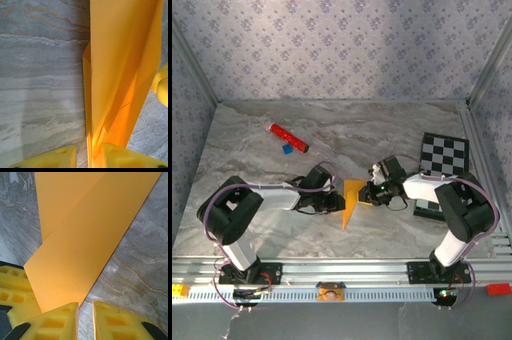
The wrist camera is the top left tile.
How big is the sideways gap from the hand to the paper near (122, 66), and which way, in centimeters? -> 2.2 cm to the right
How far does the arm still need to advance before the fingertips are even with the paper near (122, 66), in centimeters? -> 2.9 cm
